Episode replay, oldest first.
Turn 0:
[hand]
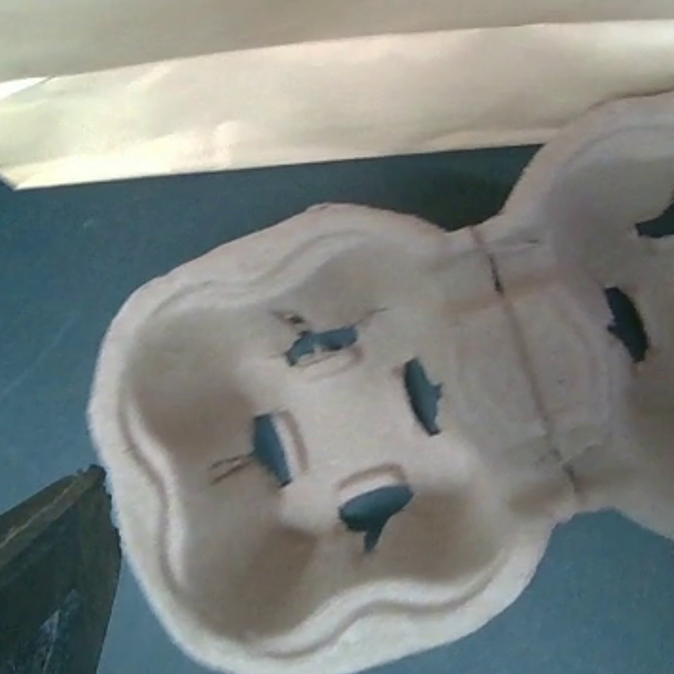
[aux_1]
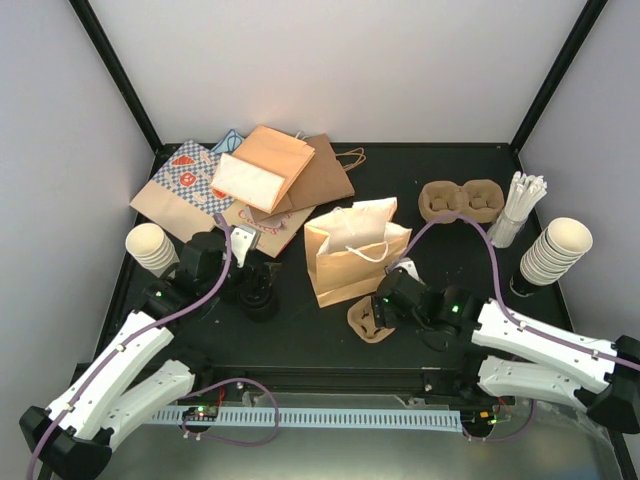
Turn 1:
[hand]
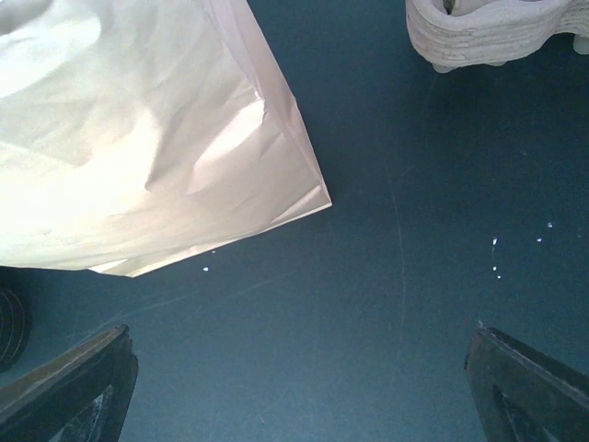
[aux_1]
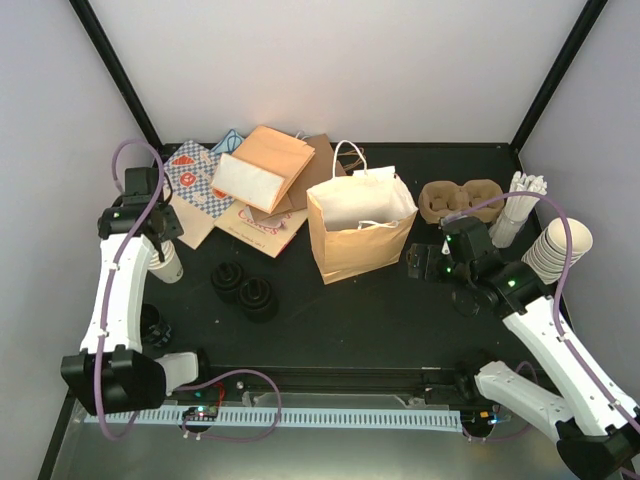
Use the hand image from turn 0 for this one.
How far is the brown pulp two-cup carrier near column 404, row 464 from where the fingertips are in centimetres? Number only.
12.2

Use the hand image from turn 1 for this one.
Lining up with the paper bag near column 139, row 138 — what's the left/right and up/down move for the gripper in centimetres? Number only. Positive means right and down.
(-5.3, -4.5)

